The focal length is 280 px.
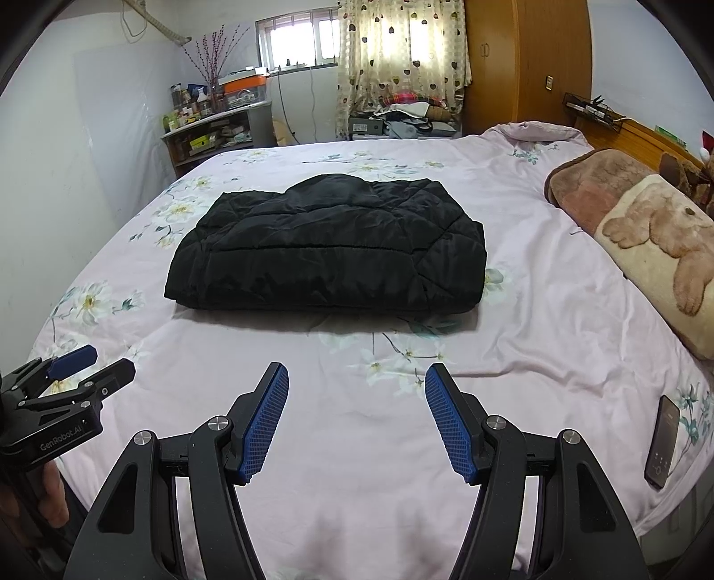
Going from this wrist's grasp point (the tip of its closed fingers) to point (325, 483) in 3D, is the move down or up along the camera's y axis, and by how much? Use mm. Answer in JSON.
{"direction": "down", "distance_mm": 150}

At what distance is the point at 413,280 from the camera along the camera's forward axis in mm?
344

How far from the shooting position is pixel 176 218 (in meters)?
0.633

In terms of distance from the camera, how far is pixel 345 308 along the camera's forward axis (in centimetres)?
36.5

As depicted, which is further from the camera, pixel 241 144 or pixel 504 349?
pixel 241 144

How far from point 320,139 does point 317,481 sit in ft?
7.023

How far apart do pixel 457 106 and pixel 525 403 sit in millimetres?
1994

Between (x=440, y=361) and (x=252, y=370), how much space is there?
0.813 feet

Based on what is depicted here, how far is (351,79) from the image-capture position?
1379mm

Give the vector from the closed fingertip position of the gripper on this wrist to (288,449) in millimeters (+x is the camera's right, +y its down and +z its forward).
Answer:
(-75, 127, 134)

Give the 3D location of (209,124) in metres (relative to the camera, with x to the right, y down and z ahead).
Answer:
(-1.036, -1.249, 1.427)

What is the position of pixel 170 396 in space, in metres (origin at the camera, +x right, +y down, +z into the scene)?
(-0.260, 0.135, 0.304)

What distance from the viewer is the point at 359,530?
0.194 meters

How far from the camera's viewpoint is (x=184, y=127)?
1282 millimetres

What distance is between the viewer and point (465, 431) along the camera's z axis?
0.072 metres

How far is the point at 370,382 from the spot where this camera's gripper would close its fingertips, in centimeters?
20.5

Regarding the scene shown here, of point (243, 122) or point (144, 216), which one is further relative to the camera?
point (243, 122)

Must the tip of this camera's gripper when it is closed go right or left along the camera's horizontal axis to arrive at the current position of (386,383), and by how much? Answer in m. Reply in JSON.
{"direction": "right", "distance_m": 0.036}

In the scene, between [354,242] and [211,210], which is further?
[211,210]

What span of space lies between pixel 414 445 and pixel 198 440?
253 millimetres

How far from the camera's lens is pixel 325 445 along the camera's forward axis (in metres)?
0.266

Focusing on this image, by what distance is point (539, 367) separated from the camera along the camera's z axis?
0.295m

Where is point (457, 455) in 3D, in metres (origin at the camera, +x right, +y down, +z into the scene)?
(0.033, 0.050, 0.073)

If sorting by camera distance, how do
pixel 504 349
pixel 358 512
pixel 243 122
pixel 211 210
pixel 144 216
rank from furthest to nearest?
pixel 243 122, pixel 144 216, pixel 211 210, pixel 504 349, pixel 358 512

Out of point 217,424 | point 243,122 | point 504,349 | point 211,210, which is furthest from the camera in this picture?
point 243,122

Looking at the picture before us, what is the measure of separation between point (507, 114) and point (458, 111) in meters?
0.608

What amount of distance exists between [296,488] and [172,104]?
7.623 feet
